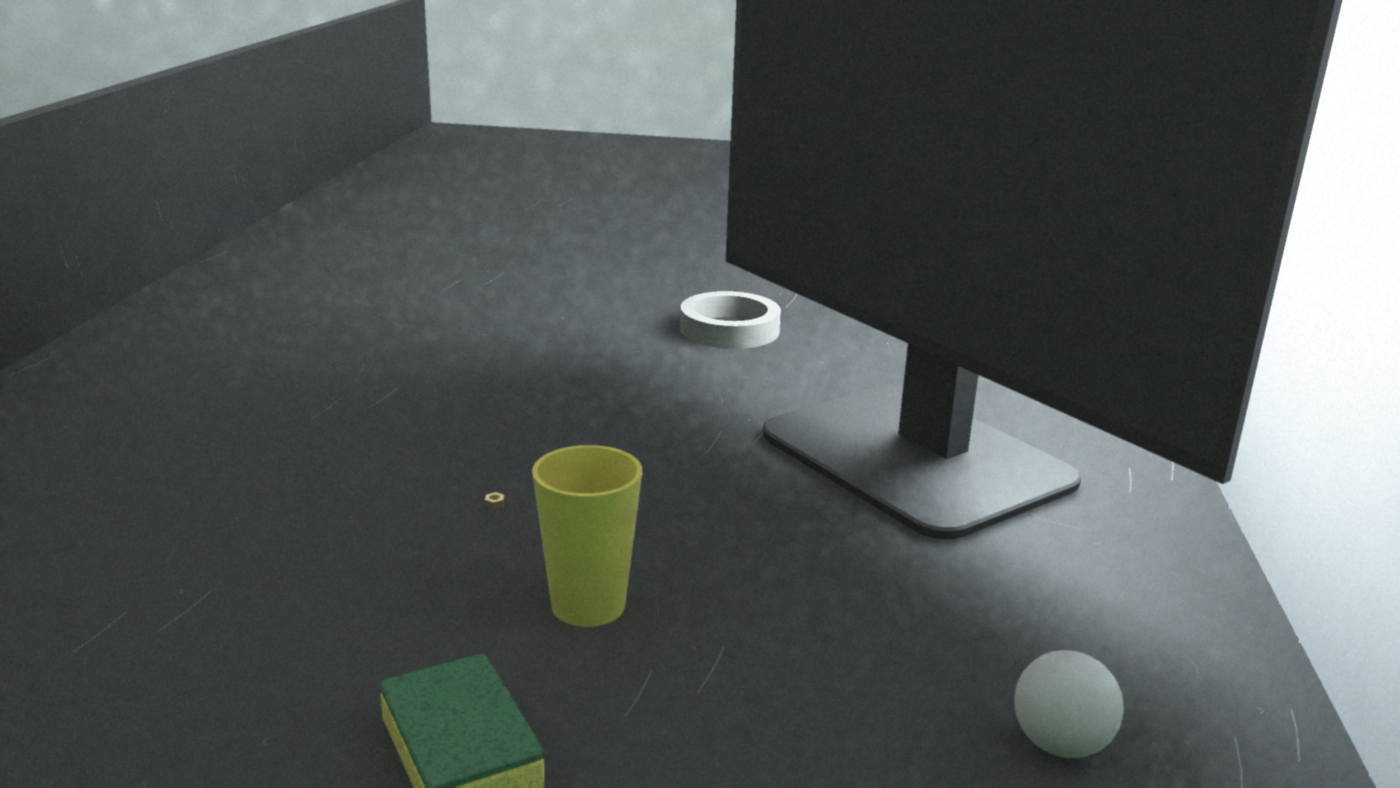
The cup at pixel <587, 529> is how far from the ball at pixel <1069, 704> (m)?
0.287

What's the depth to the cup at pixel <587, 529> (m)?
0.730

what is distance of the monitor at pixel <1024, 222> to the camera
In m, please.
0.845

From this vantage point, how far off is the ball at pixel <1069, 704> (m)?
0.640

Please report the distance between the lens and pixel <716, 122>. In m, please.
3.953

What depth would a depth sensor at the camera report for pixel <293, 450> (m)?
0.974

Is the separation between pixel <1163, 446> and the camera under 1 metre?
Yes

